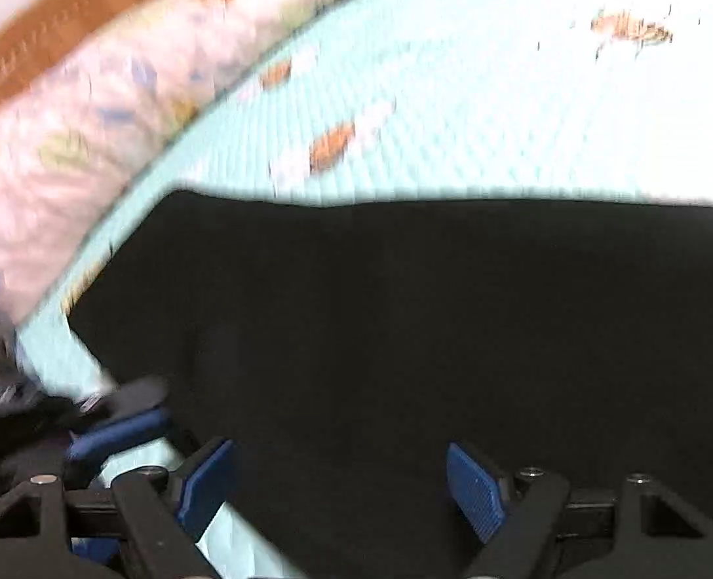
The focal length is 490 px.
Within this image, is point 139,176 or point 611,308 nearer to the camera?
point 611,308

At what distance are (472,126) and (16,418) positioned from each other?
0.356 metres

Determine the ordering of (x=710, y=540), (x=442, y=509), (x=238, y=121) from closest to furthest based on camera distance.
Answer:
(x=710, y=540) → (x=442, y=509) → (x=238, y=121)

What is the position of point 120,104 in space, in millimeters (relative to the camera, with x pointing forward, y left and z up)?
(681, 374, 305)

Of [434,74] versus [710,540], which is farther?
[434,74]

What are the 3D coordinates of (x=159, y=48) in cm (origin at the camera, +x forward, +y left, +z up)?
(74.2, 34.3, 43.5)

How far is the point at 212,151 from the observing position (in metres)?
0.634

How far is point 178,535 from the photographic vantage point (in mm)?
66

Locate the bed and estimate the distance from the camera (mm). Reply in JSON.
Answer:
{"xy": [505, 101], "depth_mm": 364}

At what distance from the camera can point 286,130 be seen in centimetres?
54.8

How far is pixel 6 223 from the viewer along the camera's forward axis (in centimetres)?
55.9

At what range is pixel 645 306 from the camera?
0.185m

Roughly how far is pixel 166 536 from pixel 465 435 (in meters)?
0.149

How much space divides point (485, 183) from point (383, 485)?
20.3cm

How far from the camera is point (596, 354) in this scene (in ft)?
0.605

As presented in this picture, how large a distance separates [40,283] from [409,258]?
588 mm

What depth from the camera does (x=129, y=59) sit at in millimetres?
709

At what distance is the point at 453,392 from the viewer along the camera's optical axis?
0.206 metres
